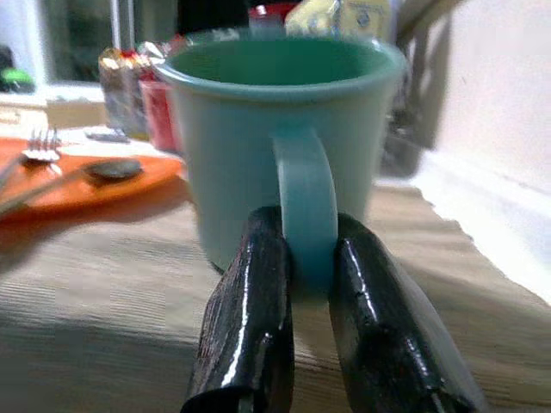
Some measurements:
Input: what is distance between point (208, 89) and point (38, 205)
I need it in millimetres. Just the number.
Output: 130
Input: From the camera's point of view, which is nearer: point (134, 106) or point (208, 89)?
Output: point (208, 89)
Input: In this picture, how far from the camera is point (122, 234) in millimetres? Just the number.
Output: 174
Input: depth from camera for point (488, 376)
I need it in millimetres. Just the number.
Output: 97
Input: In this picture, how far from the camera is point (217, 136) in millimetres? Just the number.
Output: 107
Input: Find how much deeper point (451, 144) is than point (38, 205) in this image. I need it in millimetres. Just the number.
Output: 133
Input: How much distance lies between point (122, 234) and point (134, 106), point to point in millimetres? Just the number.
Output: 426
